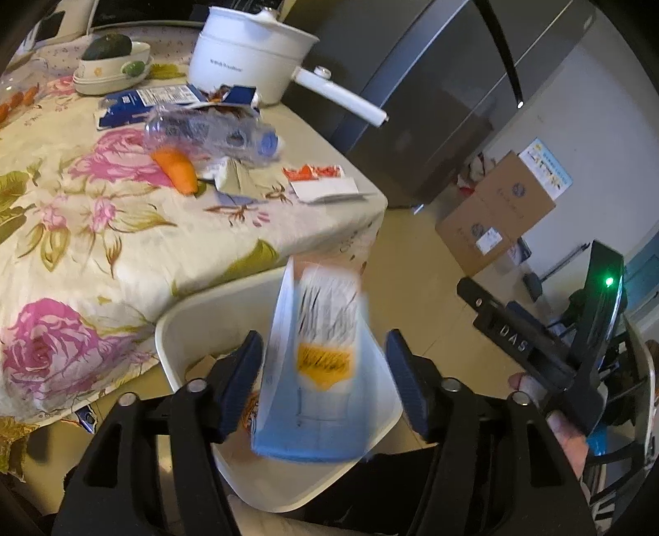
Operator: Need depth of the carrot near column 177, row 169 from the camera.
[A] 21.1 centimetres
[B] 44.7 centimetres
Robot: A
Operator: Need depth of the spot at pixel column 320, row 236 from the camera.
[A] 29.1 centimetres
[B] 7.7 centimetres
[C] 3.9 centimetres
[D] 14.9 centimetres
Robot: A
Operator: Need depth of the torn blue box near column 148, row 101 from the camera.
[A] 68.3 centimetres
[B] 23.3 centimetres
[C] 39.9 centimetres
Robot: B
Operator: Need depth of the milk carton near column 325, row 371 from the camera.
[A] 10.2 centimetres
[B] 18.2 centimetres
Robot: A
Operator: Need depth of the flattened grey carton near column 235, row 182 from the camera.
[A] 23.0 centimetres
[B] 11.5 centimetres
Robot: A
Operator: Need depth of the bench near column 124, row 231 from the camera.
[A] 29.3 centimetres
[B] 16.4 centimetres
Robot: B
